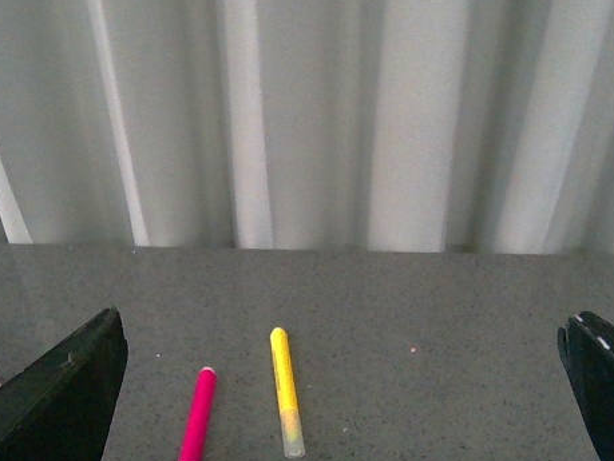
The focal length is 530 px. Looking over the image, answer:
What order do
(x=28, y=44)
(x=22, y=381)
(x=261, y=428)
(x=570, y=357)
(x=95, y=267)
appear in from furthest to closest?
(x=95, y=267), (x=28, y=44), (x=261, y=428), (x=570, y=357), (x=22, y=381)

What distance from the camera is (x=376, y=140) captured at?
1.929 ft

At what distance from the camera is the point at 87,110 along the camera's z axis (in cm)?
62.7

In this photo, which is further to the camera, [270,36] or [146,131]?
[146,131]

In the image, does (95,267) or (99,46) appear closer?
(99,46)

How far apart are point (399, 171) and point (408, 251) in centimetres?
10.7

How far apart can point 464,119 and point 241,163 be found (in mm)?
251

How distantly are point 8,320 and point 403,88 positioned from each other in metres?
0.474

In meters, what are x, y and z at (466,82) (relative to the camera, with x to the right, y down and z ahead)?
(0.168, -0.157, 0.558)

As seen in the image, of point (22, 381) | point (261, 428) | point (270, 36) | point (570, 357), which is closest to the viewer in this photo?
point (22, 381)

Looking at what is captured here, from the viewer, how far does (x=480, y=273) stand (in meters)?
0.612

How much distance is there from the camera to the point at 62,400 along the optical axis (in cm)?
7.7

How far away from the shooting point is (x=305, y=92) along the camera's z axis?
1.831ft

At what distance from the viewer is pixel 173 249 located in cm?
65.6

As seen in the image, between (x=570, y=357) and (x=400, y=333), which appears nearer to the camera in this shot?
(x=570, y=357)

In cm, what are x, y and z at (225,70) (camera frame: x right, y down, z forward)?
(-8.7, -17.2, 56.0)

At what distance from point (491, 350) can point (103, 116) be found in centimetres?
47.2

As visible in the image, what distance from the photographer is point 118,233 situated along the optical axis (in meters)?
0.708

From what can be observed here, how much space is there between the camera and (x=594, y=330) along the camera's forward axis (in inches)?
3.64

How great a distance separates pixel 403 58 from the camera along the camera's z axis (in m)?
0.532

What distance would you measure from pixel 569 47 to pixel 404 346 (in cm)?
33.6

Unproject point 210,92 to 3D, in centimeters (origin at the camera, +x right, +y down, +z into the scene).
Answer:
(-11.0, -15.7, 59.9)

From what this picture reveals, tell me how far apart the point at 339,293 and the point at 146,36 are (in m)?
0.336
